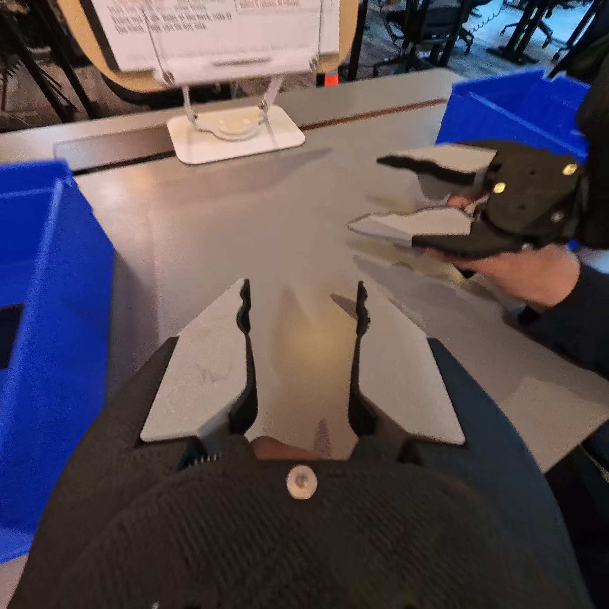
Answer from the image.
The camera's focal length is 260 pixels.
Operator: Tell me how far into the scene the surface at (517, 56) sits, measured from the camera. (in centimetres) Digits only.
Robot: 308.0
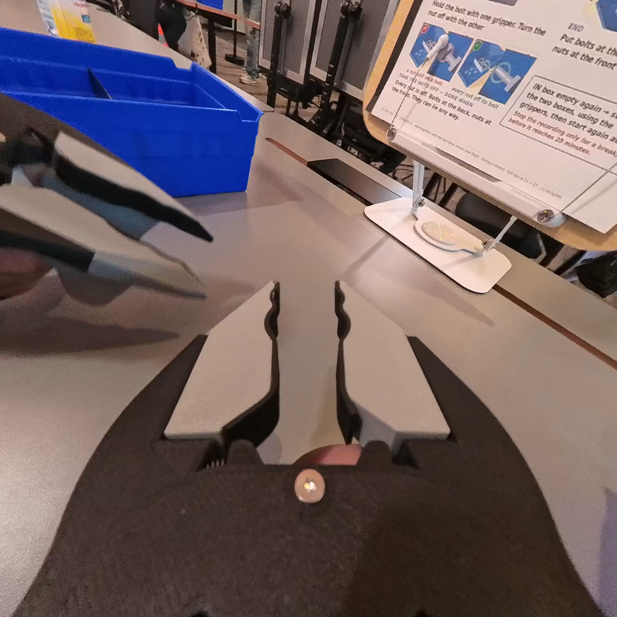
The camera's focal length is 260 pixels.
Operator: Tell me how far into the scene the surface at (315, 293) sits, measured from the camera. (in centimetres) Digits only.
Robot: 28.0
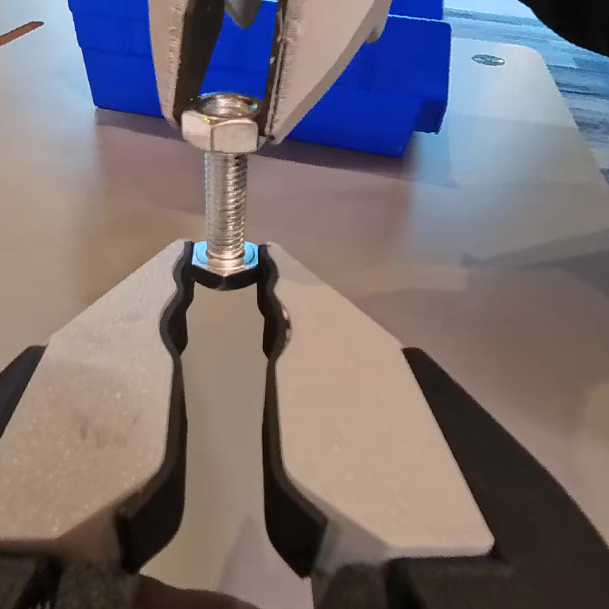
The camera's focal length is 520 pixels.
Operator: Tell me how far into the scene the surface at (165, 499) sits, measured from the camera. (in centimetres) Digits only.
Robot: 7.0
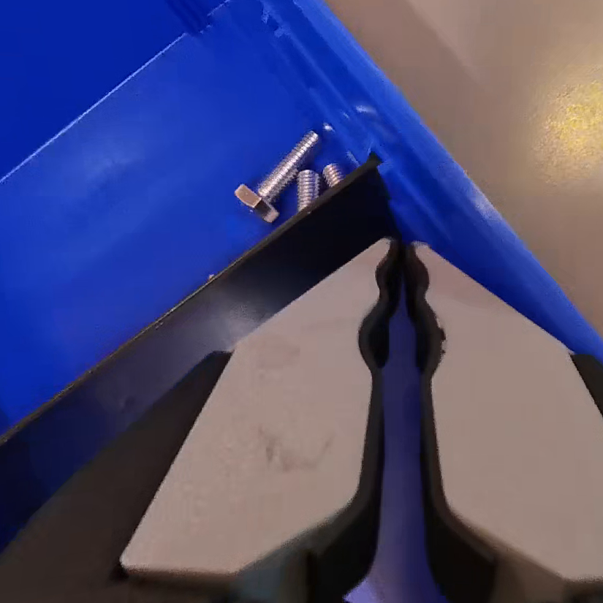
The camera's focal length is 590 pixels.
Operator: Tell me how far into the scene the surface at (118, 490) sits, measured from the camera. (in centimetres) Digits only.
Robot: 7.8
